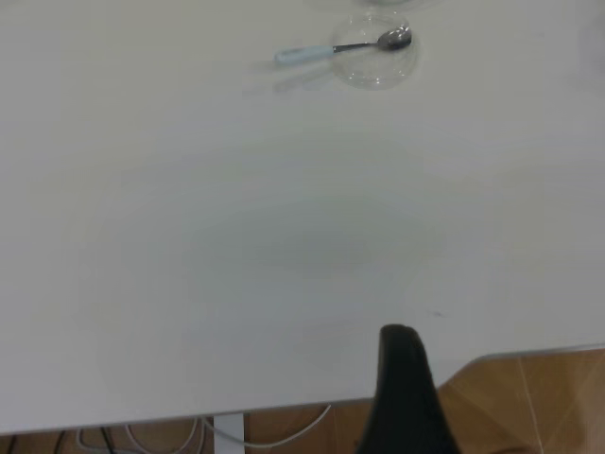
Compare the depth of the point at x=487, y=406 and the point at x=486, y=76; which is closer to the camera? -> point at x=486, y=76
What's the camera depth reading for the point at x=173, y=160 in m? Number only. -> 0.531
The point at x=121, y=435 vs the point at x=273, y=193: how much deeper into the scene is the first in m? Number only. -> 0.727
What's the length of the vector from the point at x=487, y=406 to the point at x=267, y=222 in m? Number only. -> 0.861
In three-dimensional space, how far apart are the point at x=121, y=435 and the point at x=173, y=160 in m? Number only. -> 0.907
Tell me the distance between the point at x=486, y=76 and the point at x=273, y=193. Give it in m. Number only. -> 0.232
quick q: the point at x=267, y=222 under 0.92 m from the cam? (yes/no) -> Yes.
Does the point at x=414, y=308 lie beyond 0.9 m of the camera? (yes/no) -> No.
